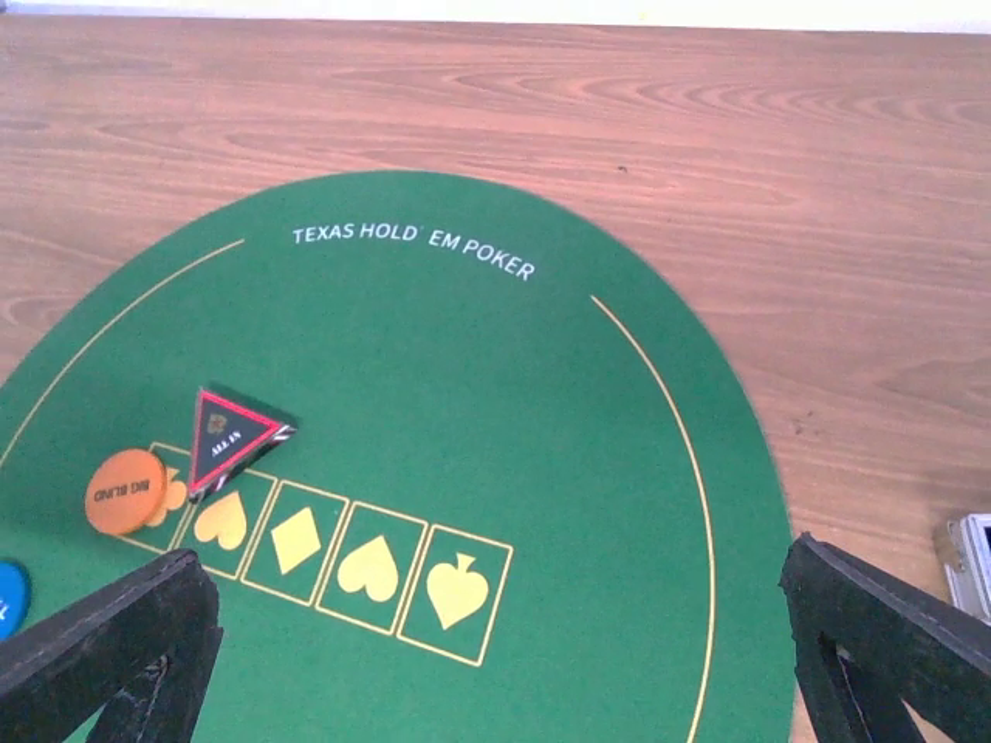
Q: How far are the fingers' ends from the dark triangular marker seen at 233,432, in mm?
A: 282 mm
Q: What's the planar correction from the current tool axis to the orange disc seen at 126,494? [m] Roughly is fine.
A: 0.21 m to the left and 0.14 m down
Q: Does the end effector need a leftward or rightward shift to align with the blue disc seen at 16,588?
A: left
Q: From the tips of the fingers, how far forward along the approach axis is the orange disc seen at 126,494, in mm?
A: 204 mm
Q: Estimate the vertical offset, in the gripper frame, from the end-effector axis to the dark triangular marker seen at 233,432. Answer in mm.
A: 106 mm down
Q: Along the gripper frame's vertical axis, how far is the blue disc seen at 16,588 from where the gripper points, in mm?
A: 180 mm down
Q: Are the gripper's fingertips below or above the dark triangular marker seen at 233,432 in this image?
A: below
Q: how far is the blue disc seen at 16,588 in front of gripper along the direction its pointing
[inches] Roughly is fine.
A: 7 in
